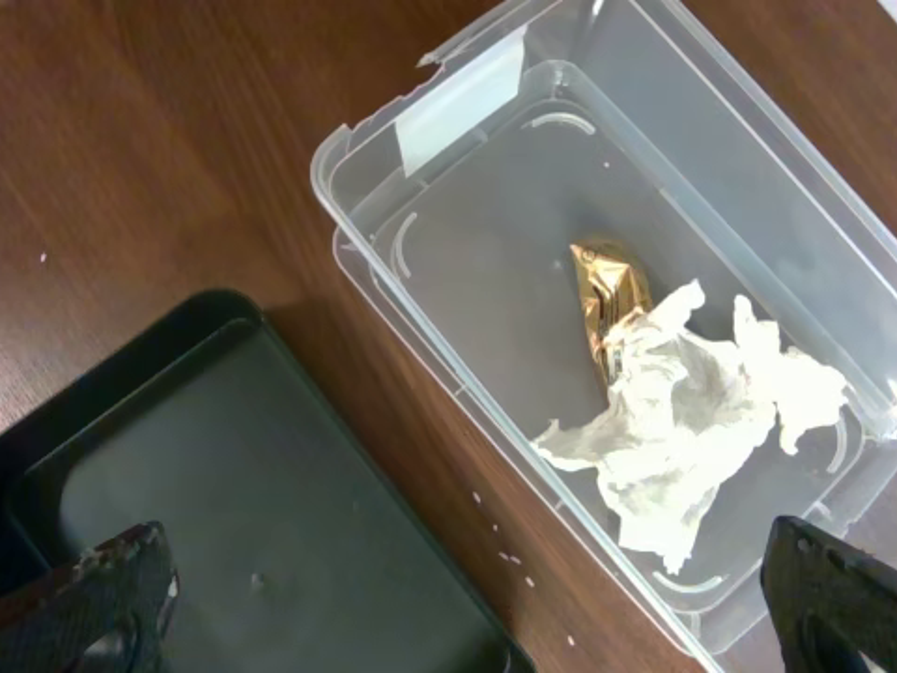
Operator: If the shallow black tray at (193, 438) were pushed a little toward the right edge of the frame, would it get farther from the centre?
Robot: no
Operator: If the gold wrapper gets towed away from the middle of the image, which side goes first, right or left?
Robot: right
